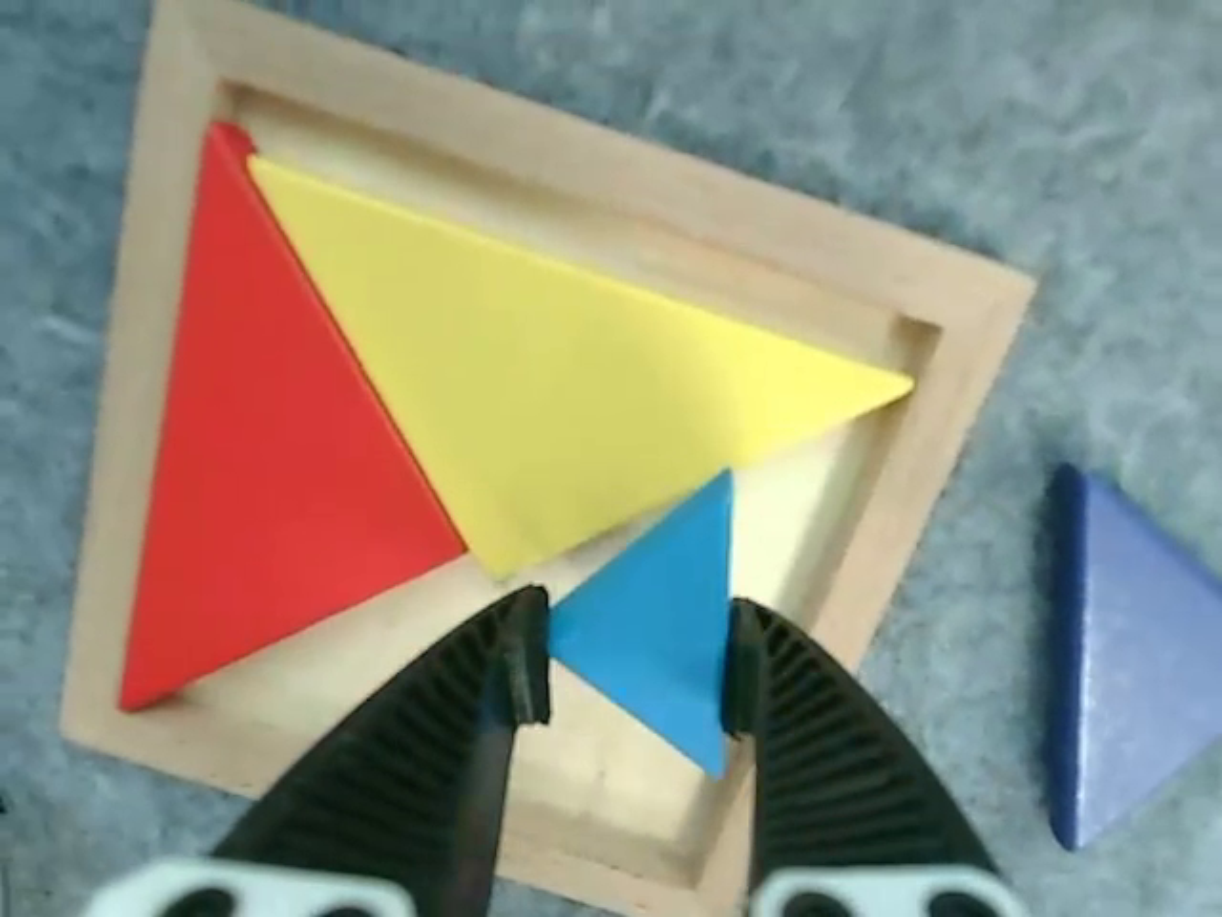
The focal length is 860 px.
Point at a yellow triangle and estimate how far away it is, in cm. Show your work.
Location: (562, 400)
Edge pixels: (482, 562), (581, 271)
Size in the image = √((581 − 482)² + (562 − 271)²) = 307 px
Physical size ≈ 4.6 cm
Distance = focal length × physical size ÷ size in the image = 860 × 4.6 ÷ 307 = 12.9 cm
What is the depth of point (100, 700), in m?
0.143
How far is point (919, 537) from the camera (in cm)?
12.7
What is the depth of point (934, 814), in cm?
8.3
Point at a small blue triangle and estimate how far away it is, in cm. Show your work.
Location: (642, 629)
Edge pixels: (553, 618), (728, 623)
Size in the image = √((728 − 553)² + (623 − 618)²) = 175 px
Physical size ≈ 2.4 cm
Distance = focal length × physical size ÷ size in the image = 860 × 2.4 ÷ 175 = 11.8 cm
